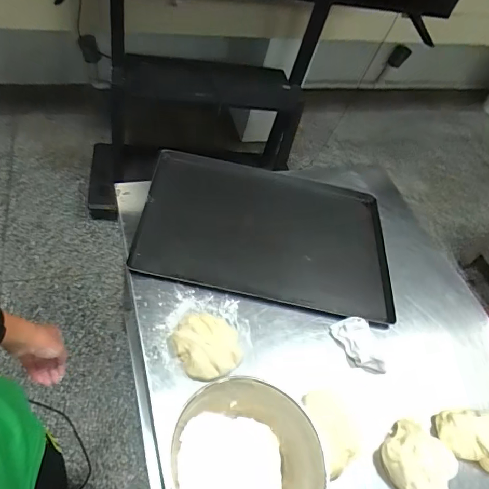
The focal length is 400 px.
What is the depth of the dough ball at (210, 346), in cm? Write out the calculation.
Edge pixels: (171, 345), (241, 346)
True size ≈ 13.7 cm
Size in pixels = √((241 − 171)² + (346 − 345)²) = 70 px
Depth = focal length × true size / size in pixels = 400 × 13.7 / 70 = 78.3 cm
